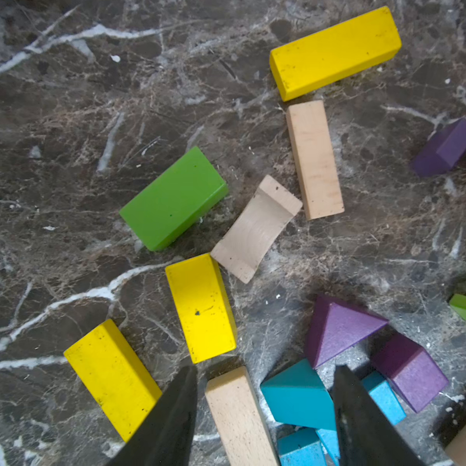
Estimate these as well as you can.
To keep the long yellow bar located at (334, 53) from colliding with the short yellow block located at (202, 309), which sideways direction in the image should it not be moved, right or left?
Left.
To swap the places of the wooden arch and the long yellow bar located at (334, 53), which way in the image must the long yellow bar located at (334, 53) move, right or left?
Left.
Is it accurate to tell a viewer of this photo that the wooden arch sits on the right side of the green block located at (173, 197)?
Yes.
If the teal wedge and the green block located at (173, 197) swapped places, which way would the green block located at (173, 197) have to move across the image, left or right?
Right.
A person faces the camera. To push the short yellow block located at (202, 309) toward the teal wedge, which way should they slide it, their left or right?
Left.
